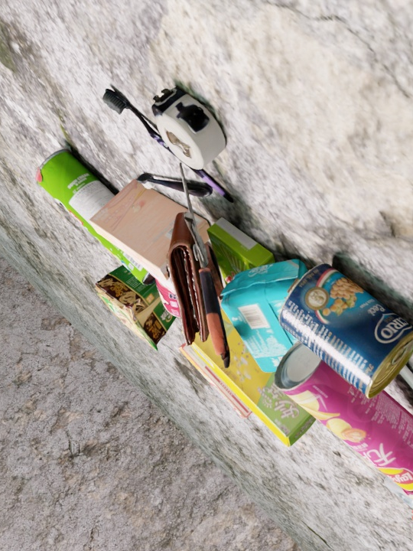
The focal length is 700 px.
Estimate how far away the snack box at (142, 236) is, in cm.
87.6
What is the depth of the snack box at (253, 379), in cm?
101.1
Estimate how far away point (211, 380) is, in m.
1.115
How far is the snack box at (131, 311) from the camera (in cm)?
114.5
